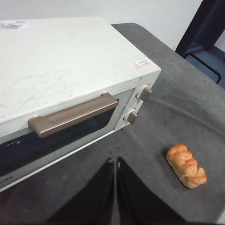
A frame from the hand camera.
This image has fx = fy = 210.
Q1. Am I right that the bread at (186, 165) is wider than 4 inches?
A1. no

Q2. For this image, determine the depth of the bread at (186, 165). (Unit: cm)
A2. roughly 49.7 centimeters

